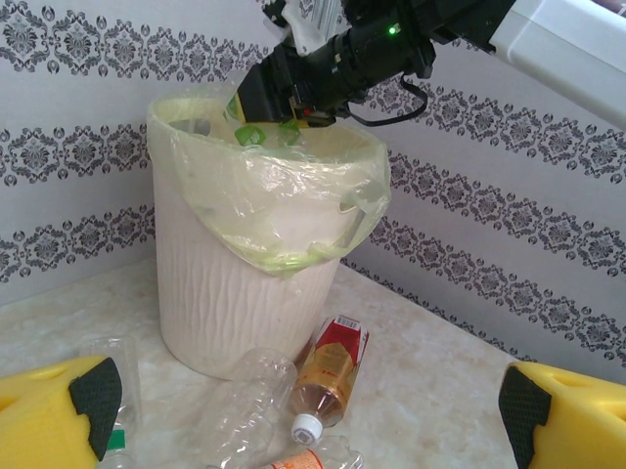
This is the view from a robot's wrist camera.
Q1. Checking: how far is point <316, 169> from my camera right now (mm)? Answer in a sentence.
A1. The depth of point <316, 169> is 342 mm.

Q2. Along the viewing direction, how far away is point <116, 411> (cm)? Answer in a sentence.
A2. The estimated depth of point <116, 411> from the camera is 9.4 cm.

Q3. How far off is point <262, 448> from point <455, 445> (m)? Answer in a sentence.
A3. The direct distance between point <455, 445> and point <262, 448> works out to 0.241 m.

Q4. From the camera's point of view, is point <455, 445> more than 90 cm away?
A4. no

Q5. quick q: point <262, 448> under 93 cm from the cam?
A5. yes

